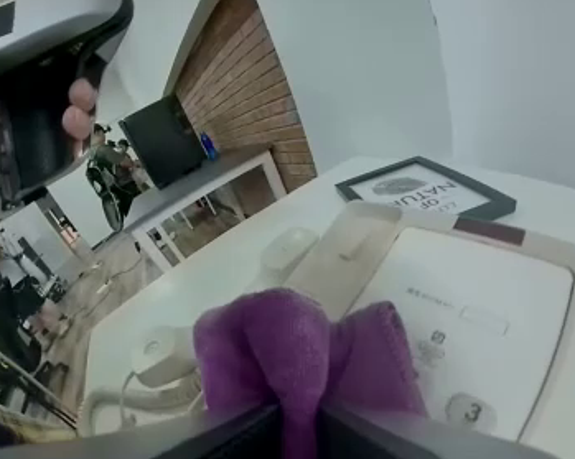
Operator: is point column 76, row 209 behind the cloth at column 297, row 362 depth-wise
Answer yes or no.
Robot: Yes.
